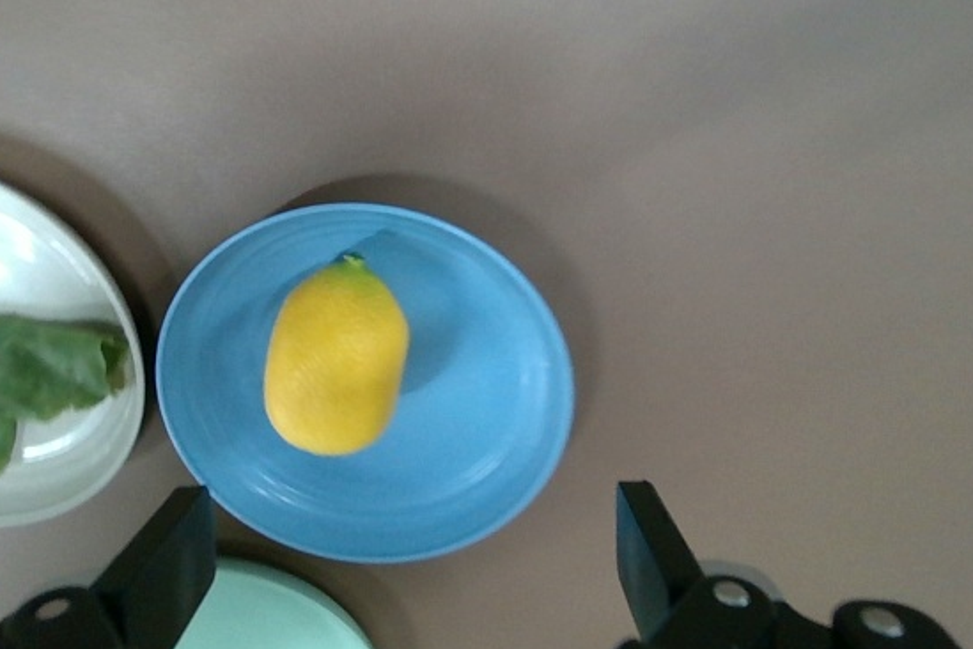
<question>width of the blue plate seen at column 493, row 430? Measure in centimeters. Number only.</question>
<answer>20.5</answer>
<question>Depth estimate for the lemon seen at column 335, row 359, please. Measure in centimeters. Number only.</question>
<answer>28.1</answer>
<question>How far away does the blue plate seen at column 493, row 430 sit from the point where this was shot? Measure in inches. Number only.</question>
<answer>14.0</answer>
